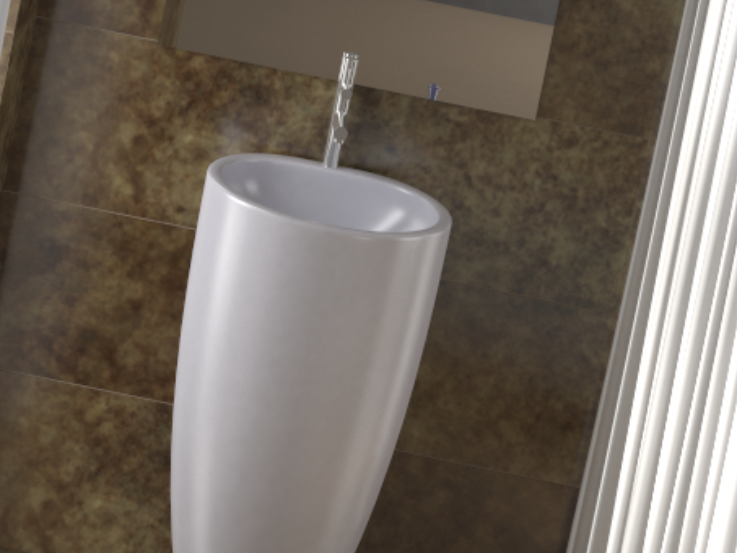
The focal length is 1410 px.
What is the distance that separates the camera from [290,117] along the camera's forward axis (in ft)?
9.37

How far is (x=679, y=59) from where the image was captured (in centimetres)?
280

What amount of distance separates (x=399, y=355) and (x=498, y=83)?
1.91 ft

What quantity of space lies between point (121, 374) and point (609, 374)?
971 millimetres

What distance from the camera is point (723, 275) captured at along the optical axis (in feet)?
9.66

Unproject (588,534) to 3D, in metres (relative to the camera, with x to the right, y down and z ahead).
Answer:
(0.43, 0.48, 3.08)

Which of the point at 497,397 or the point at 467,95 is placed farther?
the point at 497,397

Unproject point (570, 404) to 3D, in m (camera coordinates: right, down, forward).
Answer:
(0.40, 0.24, 3.05)

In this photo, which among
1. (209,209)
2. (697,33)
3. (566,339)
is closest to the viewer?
(209,209)

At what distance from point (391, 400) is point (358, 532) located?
0.88 feet

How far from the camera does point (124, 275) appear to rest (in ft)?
9.68

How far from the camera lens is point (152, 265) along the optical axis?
116 inches

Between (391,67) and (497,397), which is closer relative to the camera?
(391,67)

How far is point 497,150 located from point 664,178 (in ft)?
1.10

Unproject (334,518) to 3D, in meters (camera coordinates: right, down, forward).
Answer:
(-0.06, 0.40, 2.69)

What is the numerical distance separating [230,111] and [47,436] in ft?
2.48

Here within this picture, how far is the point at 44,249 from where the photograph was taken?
2930 millimetres

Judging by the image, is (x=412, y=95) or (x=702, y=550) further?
(x=702, y=550)

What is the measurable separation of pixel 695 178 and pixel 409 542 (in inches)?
36.7

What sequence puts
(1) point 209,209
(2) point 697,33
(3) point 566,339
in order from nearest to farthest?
(1) point 209,209 → (2) point 697,33 → (3) point 566,339

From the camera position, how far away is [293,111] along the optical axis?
9.36ft

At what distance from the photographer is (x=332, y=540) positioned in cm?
272

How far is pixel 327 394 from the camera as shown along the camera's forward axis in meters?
2.57
